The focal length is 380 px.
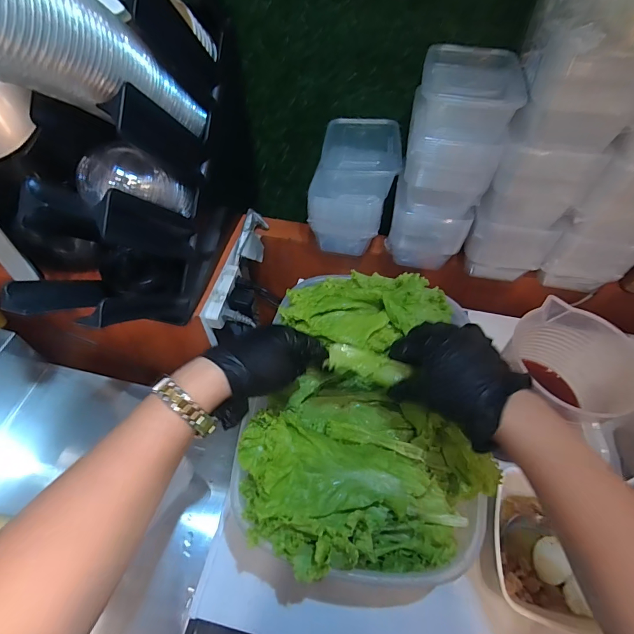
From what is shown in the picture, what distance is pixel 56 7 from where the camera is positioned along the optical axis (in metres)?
0.297

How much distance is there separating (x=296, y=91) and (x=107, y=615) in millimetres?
799

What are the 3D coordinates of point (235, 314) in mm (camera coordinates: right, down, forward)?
(-136, -4, 633)

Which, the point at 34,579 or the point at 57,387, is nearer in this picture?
the point at 34,579

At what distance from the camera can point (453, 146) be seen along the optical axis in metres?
0.490

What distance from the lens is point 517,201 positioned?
53.3 cm

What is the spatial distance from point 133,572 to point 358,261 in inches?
22.87

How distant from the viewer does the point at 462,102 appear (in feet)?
1.498

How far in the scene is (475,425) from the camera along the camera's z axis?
0.295 m

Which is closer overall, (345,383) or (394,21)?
(345,383)

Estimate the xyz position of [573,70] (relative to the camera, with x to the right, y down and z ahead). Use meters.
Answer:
(0.272, -0.261, 0.403)

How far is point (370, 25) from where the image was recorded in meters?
0.544

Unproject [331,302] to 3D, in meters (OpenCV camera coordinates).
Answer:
(0.018, -0.019, 0.471)

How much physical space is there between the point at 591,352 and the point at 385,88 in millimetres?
484

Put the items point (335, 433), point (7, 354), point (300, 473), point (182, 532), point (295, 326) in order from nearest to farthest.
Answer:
1. point (300, 473)
2. point (335, 433)
3. point (295, 326)
4. point (182, 532)
5. point (7, 354)

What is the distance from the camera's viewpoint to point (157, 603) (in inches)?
19.23

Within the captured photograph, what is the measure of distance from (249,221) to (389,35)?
0.361 metres

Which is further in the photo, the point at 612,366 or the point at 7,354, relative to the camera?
the point at 7,354

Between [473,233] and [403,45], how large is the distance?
0.960 feet

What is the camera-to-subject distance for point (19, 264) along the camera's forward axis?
1.666 ft

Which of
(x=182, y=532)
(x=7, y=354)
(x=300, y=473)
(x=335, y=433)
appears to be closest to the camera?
(x=300, y=473)

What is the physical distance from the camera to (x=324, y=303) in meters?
0.473

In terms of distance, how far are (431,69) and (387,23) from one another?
11.6 cm
